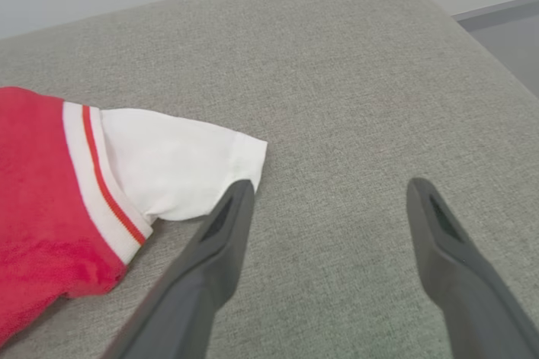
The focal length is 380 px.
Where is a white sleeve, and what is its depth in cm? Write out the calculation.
Location: (178, 157)
Endpoints: (165, 218), (186, 119)
Apparent size = √((186 - 165)² + (218 - 119)²) = 101 px
Real size ≈ 5.3 cm
Distance = focal length · real size / apparent size = 380 · 5.3 / 101 = 19.9 cm
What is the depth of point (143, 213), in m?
0.18
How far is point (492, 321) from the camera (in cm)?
6.6
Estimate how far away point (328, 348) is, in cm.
15.7
